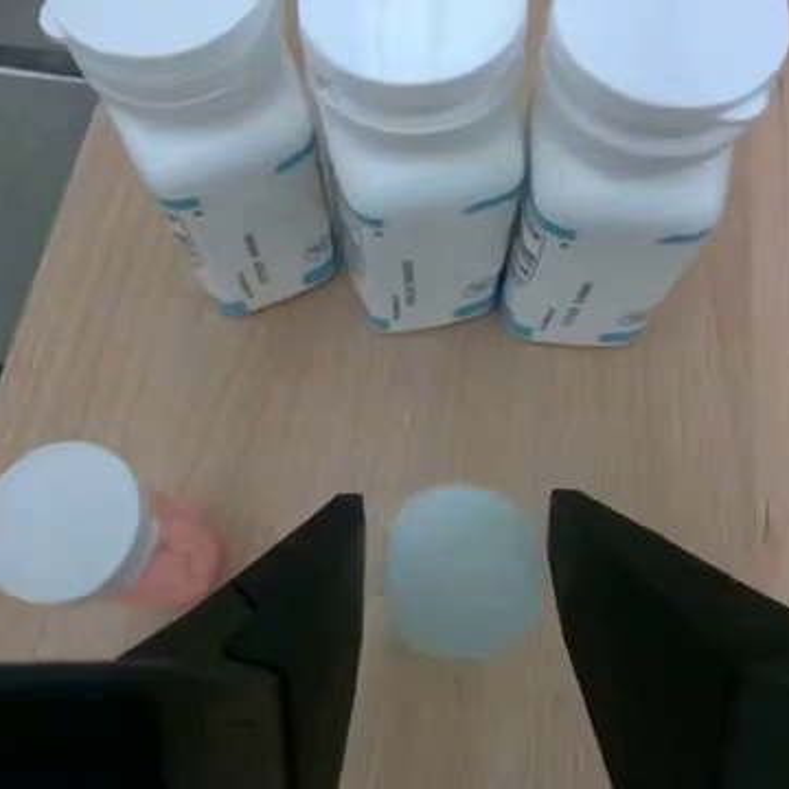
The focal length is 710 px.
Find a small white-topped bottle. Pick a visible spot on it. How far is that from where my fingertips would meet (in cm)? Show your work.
Where the fingertips would meet: pixel (456, 527), depth ≈ 11.0 cm
Small white-topped bottle: pixel (187, 64), depth ≈ 12.2 cm
Forward = object depth - fingertip depth = 12.2 - 11.0 = 1.2 cm
Right of the fingertips ≈ -4.5 cm
Down from the fingertips ≈ -7.8 cm
Straight-line distance = √(forward² + right² + down²) = √(1.2² + (-4.5)² + (-7.8)²) = 9.1 cm
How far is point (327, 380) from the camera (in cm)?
18.5
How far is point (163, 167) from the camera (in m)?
0.139
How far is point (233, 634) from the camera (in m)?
0.063
